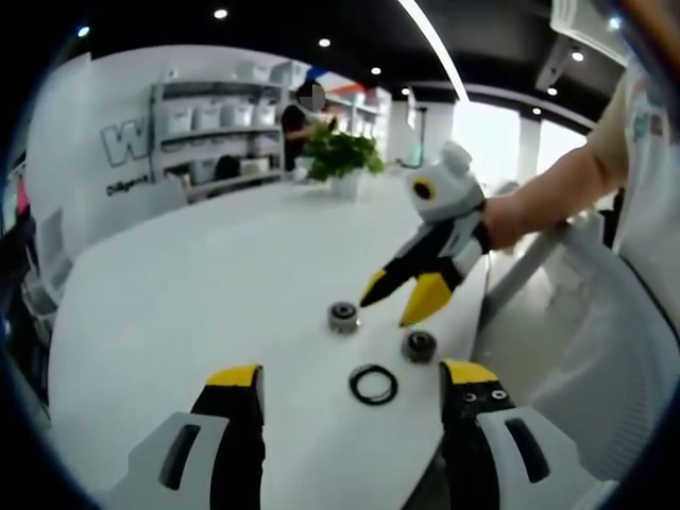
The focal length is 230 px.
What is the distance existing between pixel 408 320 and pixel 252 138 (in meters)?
2.984

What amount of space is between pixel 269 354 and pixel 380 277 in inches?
6.08

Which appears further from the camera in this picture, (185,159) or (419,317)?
(185,159)

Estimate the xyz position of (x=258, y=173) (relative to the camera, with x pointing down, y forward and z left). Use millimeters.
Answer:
(-973, 2236, 981)

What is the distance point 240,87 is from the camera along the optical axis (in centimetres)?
166.9

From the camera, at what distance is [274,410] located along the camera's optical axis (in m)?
0.174

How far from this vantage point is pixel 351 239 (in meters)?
0.528

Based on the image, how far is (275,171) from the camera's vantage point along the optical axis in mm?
2362

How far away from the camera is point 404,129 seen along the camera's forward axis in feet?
14.143

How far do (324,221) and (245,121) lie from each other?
6.389 feet

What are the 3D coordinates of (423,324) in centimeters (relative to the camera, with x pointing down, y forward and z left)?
(8.6, 28.8, -10.3)

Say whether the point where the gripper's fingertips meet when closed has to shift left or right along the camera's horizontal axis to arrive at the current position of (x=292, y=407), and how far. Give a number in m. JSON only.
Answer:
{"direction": "left", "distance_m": 0.056}

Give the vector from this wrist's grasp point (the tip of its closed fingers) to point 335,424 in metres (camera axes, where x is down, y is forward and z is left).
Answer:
(0.089, 0.051, 0.015)

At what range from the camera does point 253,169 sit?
223.6cm

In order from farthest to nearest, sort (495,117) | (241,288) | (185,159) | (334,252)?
(495,117) > (185,159) > (334,252) > (241,288)

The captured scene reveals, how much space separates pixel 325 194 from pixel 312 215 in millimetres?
304

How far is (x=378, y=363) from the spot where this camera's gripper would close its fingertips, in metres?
0.132

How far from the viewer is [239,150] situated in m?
2.306

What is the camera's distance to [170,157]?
166.6 cm

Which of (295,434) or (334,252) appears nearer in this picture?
(295,434)

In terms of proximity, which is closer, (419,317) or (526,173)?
(419,317)

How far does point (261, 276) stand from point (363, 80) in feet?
15.680

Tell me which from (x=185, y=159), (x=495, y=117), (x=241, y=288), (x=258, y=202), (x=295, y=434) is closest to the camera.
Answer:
(x=295, y=434)

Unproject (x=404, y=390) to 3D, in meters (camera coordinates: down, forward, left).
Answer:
(0.132, 0.201, -0.058)

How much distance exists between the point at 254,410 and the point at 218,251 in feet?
1.552

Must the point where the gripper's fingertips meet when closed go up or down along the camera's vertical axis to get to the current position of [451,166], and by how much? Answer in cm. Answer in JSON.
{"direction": "up", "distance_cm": 15.6}

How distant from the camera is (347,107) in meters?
3.084
